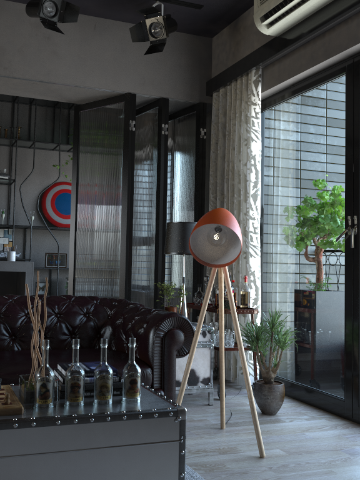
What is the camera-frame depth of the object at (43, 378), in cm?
240.9
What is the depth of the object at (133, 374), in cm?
254.5
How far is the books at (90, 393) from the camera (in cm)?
272.5
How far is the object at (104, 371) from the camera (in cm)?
249.9
